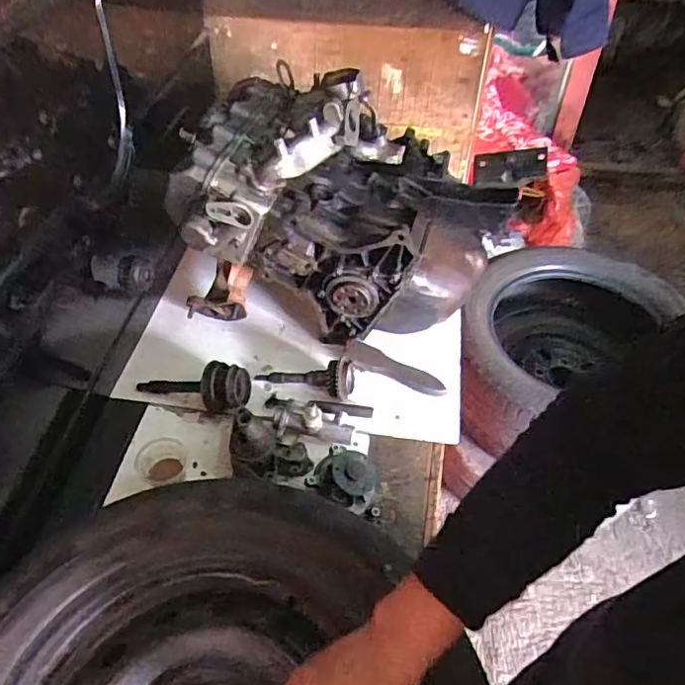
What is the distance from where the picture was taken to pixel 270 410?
2.908 feet

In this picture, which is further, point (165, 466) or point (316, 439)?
point (316, 439)

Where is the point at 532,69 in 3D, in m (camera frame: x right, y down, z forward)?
(0.743, -1.071, 2.327)

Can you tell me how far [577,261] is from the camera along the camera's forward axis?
137.3 centimetres

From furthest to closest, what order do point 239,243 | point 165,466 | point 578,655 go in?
point 239,243, point 165,466, point 578,655

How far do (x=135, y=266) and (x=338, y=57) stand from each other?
0.521 m

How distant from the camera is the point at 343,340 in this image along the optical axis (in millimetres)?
965

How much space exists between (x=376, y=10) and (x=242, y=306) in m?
0.587

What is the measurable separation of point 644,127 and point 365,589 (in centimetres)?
249.2

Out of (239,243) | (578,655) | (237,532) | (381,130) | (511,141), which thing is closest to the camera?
(578,655)

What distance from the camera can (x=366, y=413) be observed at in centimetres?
88.6

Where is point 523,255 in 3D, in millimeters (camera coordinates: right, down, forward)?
(421, -202, 1366)

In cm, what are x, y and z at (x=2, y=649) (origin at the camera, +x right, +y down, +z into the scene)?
(-31.5, 28.4, 50.2)

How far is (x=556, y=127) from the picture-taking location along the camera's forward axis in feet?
7.149

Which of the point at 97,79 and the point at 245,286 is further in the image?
the point at 245,286

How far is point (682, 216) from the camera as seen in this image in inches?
83.72

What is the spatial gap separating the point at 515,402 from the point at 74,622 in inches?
34.13

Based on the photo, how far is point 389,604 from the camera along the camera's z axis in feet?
1.469

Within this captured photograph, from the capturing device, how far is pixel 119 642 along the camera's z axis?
560 mm

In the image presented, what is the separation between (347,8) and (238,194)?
0.486 meters

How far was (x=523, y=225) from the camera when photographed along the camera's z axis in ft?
6.466

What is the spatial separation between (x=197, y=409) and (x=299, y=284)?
10.18 inches

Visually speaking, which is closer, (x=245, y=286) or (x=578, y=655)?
(x=578, y=655)
